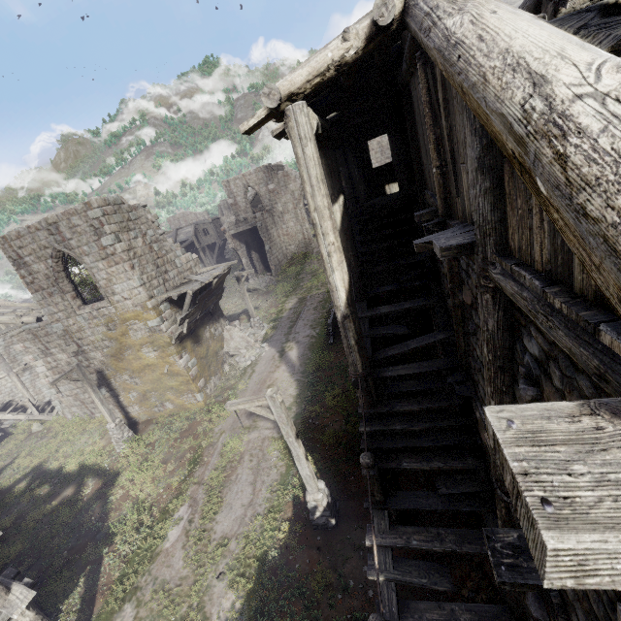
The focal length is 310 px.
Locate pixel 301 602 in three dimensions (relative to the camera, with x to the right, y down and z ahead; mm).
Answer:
(-232, 7347, 7824)

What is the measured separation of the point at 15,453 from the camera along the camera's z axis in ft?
67.0

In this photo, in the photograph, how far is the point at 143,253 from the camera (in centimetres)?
1529

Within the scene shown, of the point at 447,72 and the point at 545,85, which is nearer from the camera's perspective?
the point at 545,85

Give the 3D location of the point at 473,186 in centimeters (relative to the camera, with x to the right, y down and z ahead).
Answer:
(145, -110, 276)

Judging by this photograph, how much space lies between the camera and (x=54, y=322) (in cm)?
1606

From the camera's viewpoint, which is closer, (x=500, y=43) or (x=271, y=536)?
(x=500, y=43)

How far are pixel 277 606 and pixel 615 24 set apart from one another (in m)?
11.3

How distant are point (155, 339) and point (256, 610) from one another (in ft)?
38.7

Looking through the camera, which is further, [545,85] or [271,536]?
[271,536]

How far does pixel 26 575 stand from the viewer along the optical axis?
450 inches

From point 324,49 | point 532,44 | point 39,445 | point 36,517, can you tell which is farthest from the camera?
point 39,445

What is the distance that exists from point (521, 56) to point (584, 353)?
5.61 feet

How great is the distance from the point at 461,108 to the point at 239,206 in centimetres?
3631

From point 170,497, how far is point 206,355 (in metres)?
7.64

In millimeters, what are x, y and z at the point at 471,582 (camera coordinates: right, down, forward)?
(3572, 6054, 6906)

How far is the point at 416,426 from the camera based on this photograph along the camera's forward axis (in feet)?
21.0

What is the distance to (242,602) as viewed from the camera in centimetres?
810

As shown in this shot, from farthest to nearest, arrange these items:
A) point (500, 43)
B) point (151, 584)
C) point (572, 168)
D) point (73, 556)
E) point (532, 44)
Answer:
1. point (73, 556)
2. point (151, 584)
3. point (500, 43)
4. point (532, 44)
5. point (572, 168)

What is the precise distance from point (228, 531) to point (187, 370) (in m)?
8.42

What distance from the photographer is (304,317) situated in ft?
74.2

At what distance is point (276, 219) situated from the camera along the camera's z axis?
36.4 metres

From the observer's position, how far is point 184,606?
848 cm
